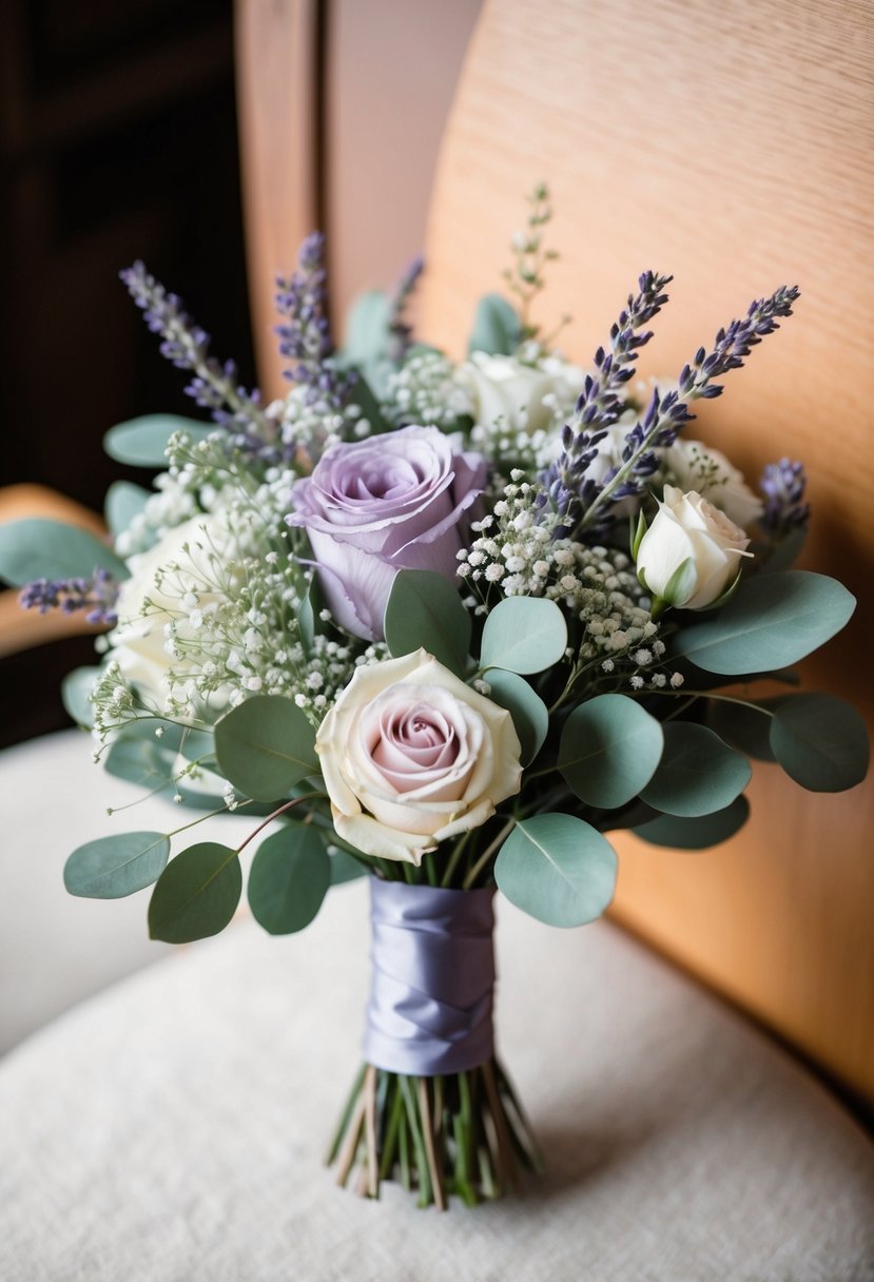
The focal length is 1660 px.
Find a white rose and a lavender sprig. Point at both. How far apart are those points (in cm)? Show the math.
White rose: at (413, 758), depth ≈ 50.7 cm
Lavender sprig: at (600, 405), depth ≈ 54.1 cm
Difference in the image plane ≈ 12.8 cm
Depth difference = 54.1 - 50.7 = 3.4 cm
Total distance = sqrt(difference in the image plane^2 + depth difference^2) = sqrt(12.8^2 + 3.4^2) = 13.2 cm
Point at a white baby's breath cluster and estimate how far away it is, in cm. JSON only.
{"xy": [565, 582], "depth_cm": 52.9}
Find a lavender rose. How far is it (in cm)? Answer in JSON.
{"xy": [386, 517], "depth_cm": 53.5}
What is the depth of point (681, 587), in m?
0.532
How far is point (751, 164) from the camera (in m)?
0.642
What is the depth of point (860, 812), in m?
0.684
